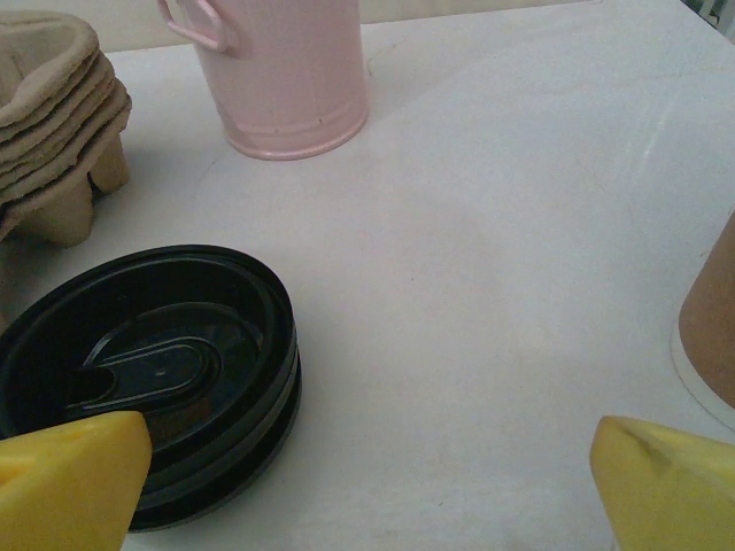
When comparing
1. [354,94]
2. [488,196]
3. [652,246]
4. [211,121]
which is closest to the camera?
[652,246]

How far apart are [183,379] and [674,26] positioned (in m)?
0.39

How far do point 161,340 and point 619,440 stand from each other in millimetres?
146

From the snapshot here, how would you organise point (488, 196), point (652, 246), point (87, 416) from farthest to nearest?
point (488, 196), point (652, 246), point (87, 416)

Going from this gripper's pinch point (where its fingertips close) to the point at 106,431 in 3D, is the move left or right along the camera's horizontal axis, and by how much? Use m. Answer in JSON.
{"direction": "left", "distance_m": 0.049}

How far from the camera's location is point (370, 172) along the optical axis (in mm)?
245

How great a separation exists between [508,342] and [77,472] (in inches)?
5.63

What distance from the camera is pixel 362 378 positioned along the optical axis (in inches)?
6.65

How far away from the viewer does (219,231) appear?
22.6 cm

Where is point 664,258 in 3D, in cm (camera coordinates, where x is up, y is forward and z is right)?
(0.7, 19.2, 12.8)

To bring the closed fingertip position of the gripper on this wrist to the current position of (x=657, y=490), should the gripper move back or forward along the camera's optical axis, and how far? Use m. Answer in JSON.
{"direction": "back", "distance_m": 0.019}

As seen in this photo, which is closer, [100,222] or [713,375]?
[713,375]

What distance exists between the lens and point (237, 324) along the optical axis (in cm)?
16.3

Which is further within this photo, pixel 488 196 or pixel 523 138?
pixel 523 138

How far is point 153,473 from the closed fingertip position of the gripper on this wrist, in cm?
5.6

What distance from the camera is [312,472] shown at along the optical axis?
14.9 cm

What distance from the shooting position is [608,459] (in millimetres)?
90

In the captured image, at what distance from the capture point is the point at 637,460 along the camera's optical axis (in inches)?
3.16

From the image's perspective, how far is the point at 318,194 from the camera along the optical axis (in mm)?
237

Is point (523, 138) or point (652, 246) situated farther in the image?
point (523, 138)

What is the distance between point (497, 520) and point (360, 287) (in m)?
0.10

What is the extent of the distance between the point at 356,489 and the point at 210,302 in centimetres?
8.4

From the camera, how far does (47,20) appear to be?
209 mm

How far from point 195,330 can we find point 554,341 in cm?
13.4

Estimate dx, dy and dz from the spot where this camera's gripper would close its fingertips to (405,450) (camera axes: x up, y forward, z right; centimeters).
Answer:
(-2.5, 5.7, 1.2)

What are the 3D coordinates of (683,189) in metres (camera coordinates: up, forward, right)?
(0.042, 0.217, 0.154)

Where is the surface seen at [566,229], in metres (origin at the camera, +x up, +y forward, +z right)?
(0.022, 0.208, 0.093)
